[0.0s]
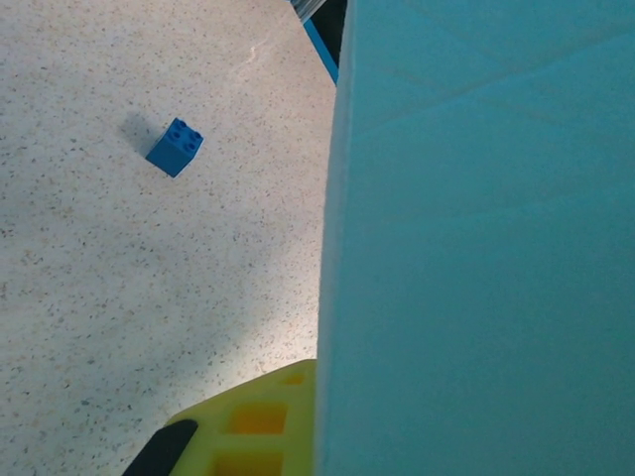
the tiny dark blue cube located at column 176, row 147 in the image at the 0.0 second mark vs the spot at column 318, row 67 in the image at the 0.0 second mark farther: spot at column 318, row 67 in the image at the 0.0 second mark
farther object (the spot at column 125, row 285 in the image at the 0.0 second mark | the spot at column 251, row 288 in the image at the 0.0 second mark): spot at column 251, row 288 in the image at the 0.0 second mark
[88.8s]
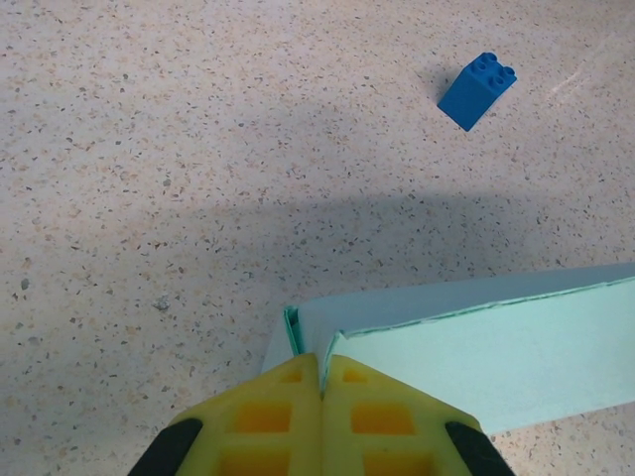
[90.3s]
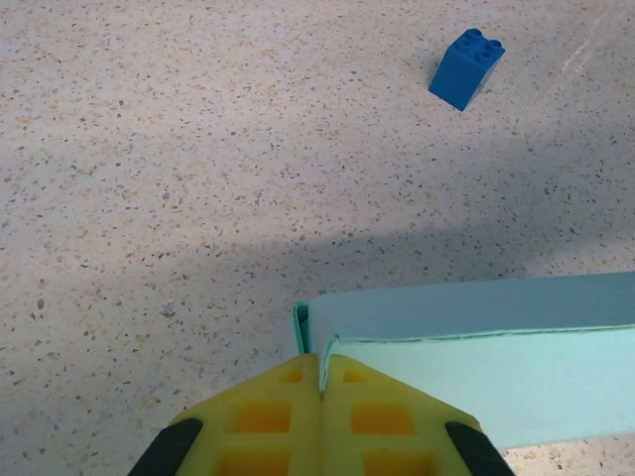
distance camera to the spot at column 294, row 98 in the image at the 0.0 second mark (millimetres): 594
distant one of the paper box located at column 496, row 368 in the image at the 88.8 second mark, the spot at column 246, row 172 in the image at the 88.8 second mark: spot at column 246, row 172 in the image at the 88.8 second mark
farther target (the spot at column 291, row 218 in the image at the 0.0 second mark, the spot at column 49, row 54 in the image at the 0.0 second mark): spot at column 291, row 218 in the image at the 0.0 second mark
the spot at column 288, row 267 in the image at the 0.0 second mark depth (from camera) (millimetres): 443
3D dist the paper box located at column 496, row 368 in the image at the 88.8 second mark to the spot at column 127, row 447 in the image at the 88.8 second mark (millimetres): 155
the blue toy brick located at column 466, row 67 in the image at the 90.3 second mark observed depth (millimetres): 266
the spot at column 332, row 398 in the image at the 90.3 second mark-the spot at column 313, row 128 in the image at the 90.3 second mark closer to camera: spot at column 332, row 398 in the image at the 90.3 second mark
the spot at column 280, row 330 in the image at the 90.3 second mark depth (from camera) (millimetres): 202
